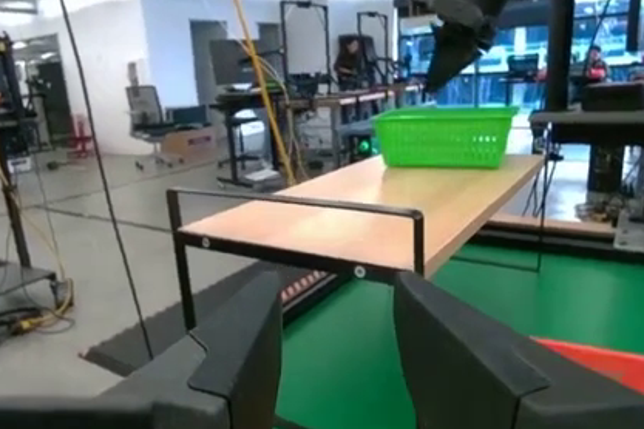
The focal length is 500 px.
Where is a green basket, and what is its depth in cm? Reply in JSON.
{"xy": [431, 138], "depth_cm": 53.3}
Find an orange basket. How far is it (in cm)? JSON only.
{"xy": [630, 369], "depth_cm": 32.7}
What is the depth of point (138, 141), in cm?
550.5
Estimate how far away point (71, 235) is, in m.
3.936
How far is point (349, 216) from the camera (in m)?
0.383
